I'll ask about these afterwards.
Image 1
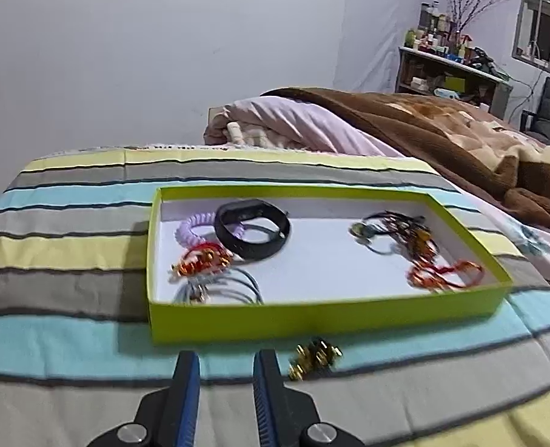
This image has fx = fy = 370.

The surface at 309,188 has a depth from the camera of 35 cm.
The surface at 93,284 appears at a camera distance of 24 cm.
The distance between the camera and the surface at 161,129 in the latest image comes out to 138 cm.
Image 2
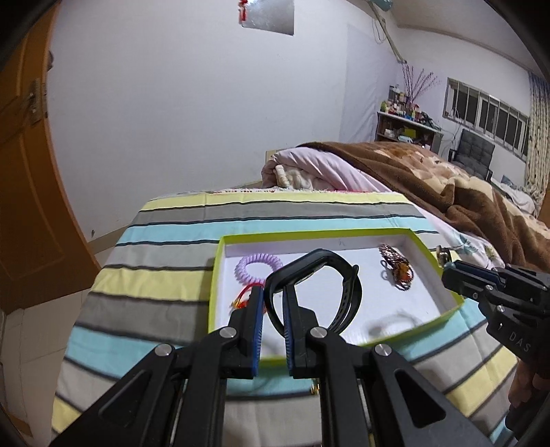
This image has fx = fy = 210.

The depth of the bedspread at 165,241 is 29 cm.
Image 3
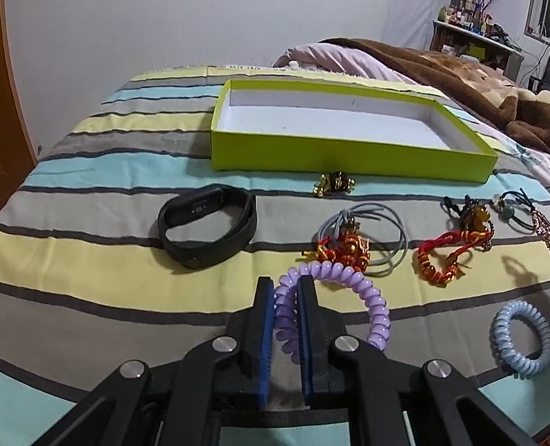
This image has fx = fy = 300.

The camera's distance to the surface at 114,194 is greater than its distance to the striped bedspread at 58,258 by 5 cm.
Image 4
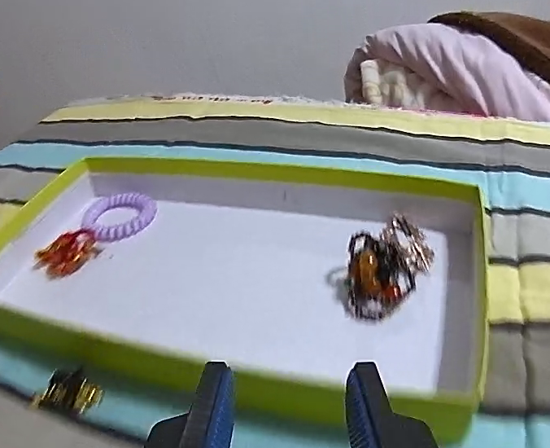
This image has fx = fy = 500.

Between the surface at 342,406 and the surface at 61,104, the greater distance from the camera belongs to the surface at 61,104.
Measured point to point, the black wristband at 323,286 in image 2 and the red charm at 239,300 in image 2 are 10 cm apart.
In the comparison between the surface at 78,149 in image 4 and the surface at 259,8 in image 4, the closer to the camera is the surface at 78,149 in image 4.
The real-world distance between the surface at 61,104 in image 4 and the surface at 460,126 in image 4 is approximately 122 cm.
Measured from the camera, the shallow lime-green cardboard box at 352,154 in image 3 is 23 cm away.
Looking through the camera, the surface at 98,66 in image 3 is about 96 cm away.
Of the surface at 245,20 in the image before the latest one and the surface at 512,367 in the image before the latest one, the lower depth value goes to the surface at 512,367 in the image before the latest one.
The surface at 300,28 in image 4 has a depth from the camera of 132 cm.
